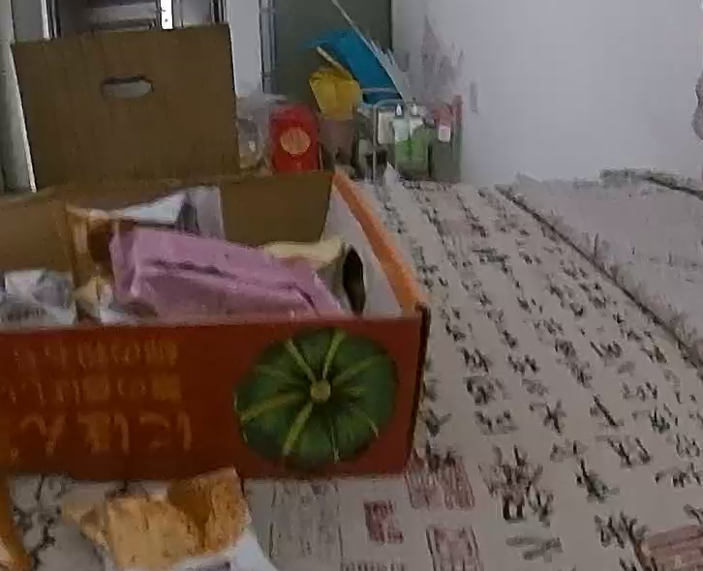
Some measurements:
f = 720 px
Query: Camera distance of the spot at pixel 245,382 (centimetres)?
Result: 25.0 centimetres
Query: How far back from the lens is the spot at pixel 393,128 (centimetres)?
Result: 206.4 centimetres
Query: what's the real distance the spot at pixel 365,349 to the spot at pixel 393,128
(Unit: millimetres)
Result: 1878 millimetres
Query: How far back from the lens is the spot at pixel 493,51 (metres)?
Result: 1.782 metres
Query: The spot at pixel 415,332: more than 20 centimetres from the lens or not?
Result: Yes
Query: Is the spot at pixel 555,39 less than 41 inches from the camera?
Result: No
